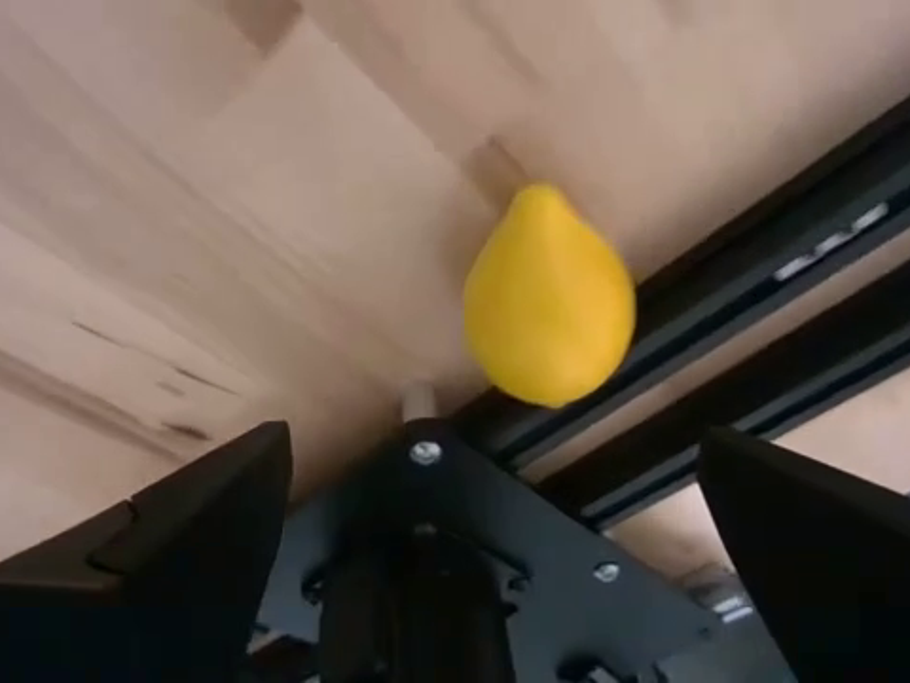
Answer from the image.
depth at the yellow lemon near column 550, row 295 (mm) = 148
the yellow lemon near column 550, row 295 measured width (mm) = 43
